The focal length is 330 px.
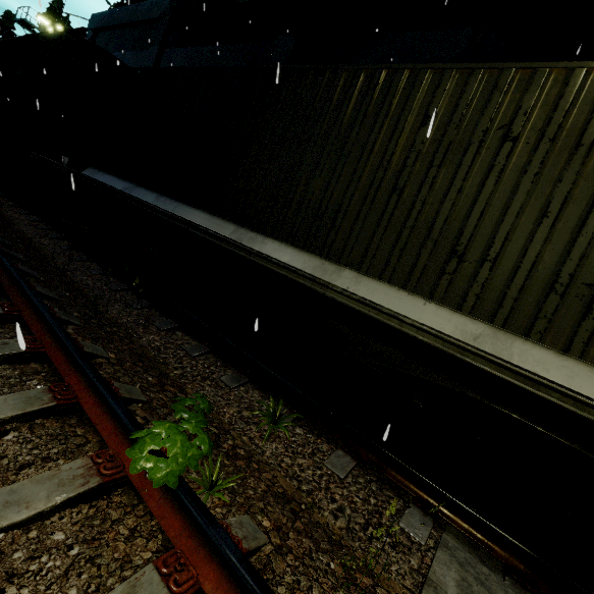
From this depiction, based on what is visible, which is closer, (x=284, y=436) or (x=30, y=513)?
(x=30, y=513)

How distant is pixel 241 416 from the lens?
3390 millimetres

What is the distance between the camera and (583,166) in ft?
8.86

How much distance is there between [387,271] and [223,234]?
8.03 feet

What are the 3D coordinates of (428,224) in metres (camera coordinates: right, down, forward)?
(1.36, -0.75, 3.36)

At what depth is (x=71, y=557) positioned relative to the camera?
1.53 m

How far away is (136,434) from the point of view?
73.3 inches

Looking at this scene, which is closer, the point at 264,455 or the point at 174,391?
the point at 264,455

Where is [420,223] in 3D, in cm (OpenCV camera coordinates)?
(129, -77, 340)

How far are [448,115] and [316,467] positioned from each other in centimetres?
376

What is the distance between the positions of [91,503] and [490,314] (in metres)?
3.26

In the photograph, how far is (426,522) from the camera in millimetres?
2730

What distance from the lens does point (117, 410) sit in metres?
2.19

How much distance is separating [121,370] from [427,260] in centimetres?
324

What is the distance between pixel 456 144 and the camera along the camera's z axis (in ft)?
10.8

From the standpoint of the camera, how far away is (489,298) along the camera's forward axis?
2.98 meters

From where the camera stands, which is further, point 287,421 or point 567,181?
point 287,421

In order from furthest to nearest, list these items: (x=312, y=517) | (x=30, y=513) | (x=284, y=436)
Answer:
(x=284, y=436) → (x=312, y=517) → (x=30, y=513)

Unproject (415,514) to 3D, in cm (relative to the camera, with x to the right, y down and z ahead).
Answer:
(100, 184, 278)

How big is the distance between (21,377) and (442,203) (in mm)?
4009

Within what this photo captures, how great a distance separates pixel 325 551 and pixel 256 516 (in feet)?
1.71

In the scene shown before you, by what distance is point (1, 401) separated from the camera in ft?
7.07

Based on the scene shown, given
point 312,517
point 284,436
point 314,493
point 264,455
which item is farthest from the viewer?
point 284,436
